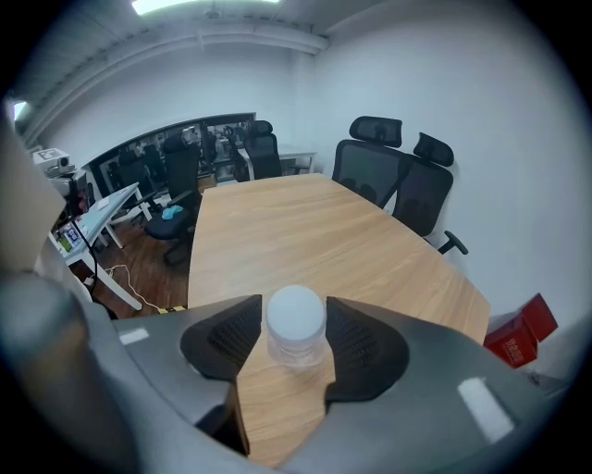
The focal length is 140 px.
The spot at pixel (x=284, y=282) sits 12 inches from the camera.
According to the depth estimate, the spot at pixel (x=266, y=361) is 7 inches from the camera.
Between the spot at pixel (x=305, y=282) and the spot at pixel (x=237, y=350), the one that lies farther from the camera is the spot at pixel (x=305, y=282).
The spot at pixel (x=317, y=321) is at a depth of 3 inches.
